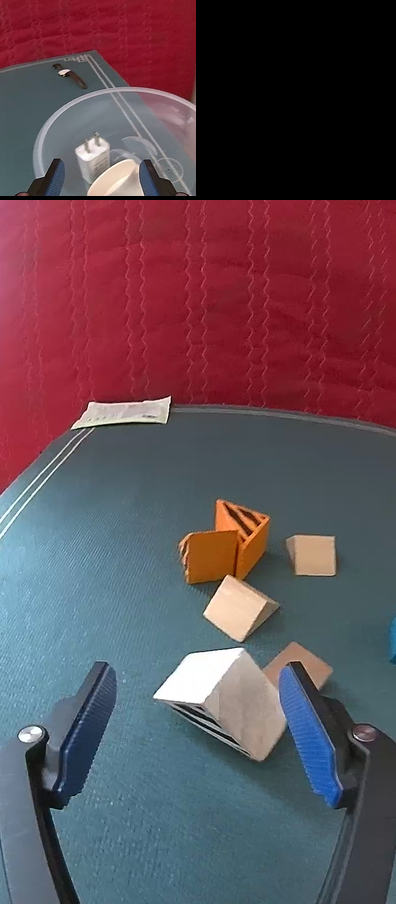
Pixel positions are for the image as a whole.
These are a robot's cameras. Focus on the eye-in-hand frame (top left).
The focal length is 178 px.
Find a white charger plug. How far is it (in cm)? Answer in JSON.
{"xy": [93, 157], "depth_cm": 15.5}
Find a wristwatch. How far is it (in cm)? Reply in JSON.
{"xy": [69, 74], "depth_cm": 40.2}
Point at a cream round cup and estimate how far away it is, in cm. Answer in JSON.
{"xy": [114, 189], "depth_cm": 13.7}
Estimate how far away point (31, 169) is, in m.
0.201
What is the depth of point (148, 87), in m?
0.718
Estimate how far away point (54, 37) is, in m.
0.535
